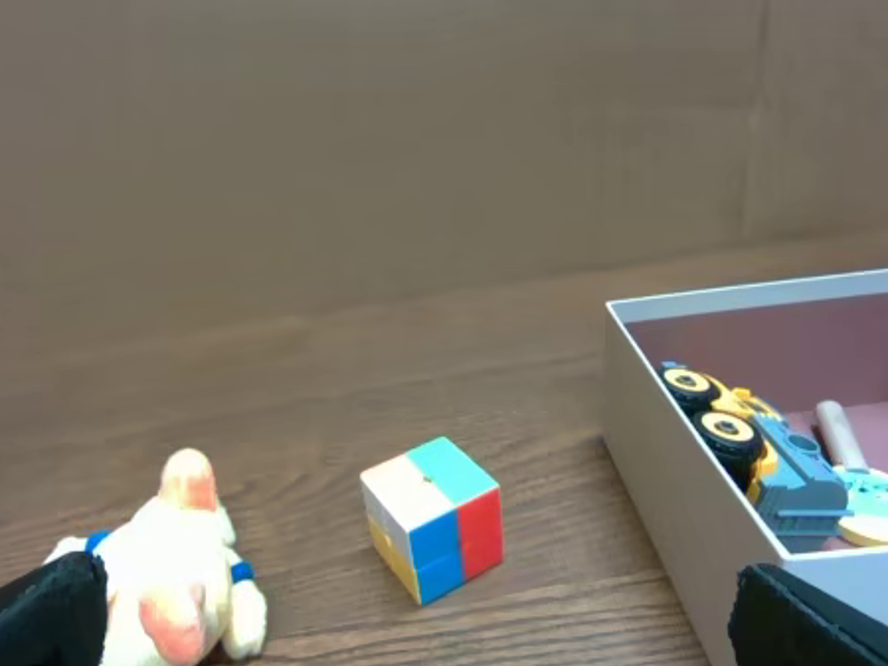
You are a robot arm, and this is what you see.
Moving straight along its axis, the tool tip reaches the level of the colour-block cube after 163 mm.
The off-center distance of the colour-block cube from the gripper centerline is 5 mm right.
